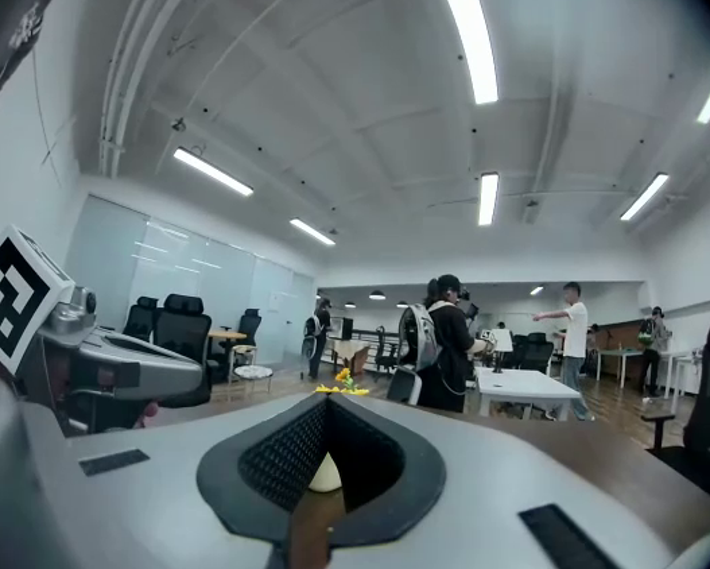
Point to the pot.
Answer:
[325, 472]

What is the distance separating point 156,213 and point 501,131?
511.8cm

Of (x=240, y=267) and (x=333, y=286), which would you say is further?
(x=333, y=286)

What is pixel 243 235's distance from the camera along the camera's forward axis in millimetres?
3620

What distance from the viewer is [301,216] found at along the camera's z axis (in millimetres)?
4422

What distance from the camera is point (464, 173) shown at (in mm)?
2921

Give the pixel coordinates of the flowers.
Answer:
[341,378]

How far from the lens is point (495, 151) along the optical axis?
2355mm

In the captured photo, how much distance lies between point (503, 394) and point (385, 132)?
3105 mm

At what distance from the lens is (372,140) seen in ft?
8.517

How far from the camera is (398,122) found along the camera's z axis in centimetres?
224.8

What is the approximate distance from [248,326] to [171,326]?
209.0 centimetres

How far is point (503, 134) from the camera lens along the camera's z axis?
204.6cm

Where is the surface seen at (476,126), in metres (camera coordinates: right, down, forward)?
(1.588, -2.021, 2.061)

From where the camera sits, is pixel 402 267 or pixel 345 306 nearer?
pixel 402 267

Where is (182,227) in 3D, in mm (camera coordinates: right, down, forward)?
(-2832, -977, 2650)

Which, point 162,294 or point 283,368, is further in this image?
point 283,368

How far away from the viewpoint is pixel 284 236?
4492 millimetres

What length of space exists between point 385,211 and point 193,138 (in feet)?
12.367
